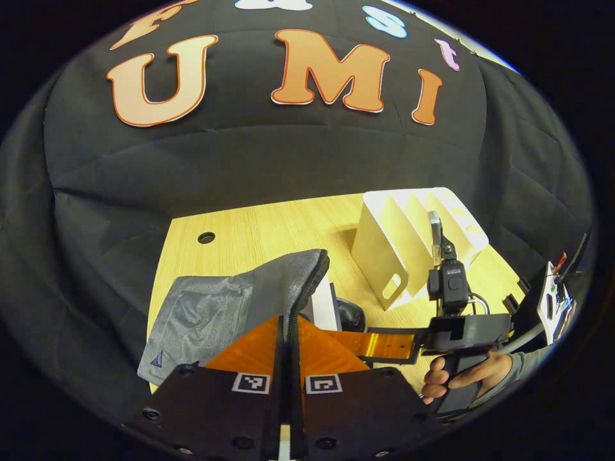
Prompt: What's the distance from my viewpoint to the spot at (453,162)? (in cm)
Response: 88.9 cm

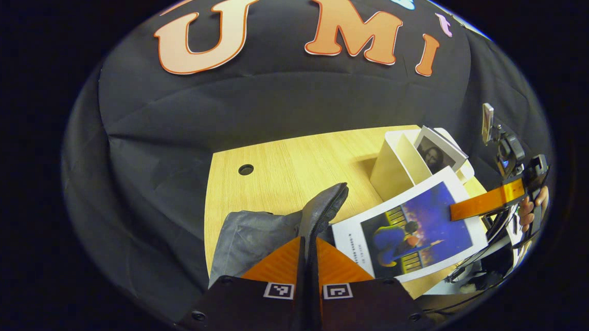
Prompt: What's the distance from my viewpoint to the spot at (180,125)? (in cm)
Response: 48.0 cm

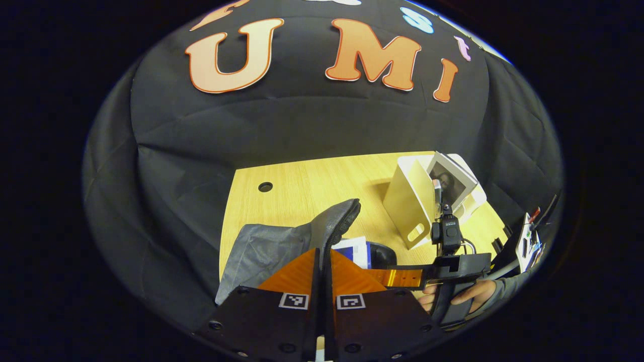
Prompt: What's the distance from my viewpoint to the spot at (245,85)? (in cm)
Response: 37.3 cm

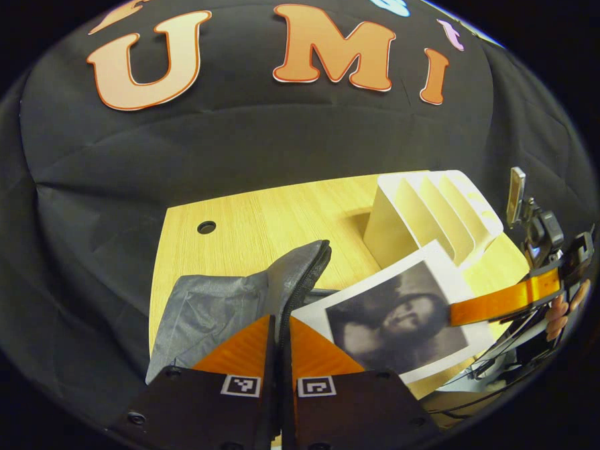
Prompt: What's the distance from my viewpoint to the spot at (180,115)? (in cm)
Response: 41.2 cm

